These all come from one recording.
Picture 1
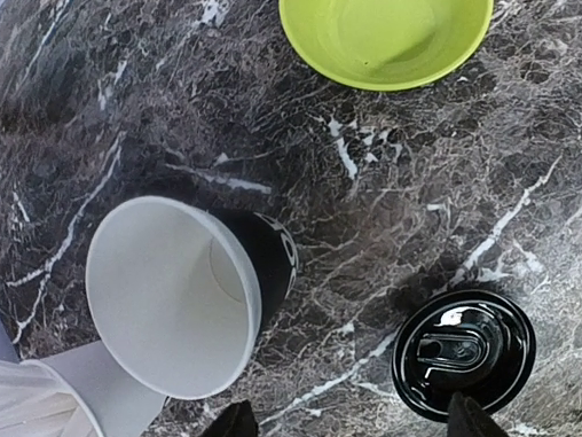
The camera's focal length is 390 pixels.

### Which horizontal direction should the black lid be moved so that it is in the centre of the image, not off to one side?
left

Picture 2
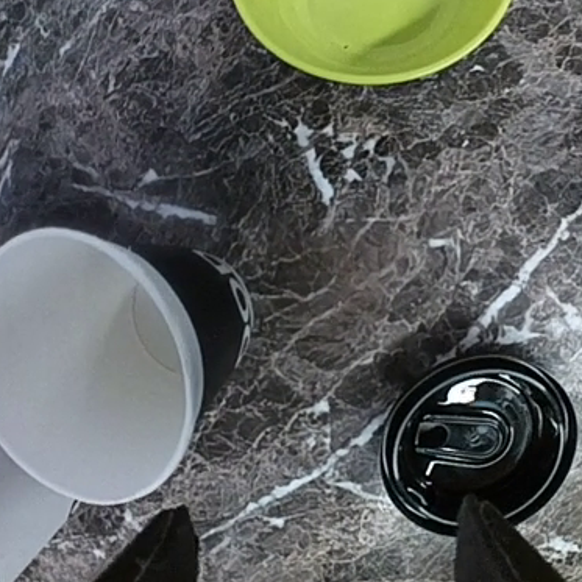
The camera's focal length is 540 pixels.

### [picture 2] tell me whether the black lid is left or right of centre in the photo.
right

